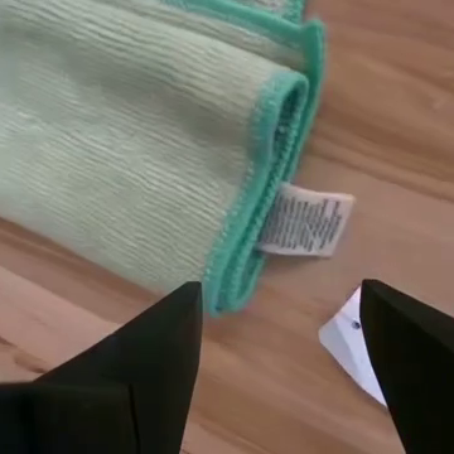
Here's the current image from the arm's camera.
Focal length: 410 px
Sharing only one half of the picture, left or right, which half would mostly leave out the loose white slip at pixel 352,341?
Left.
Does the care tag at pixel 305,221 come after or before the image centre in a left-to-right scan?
After.
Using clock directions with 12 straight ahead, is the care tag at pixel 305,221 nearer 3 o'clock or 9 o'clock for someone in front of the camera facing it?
9 o'clock.
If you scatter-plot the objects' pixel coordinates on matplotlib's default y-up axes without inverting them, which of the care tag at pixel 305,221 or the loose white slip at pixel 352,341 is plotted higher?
The loose white slip.
